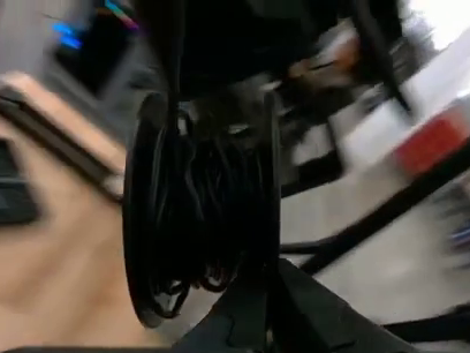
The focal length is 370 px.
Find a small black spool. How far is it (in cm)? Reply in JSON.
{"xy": [202, 182], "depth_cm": 10.8}
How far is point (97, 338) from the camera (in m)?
0.591
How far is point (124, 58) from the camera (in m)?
2.273
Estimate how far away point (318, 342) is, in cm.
6.2
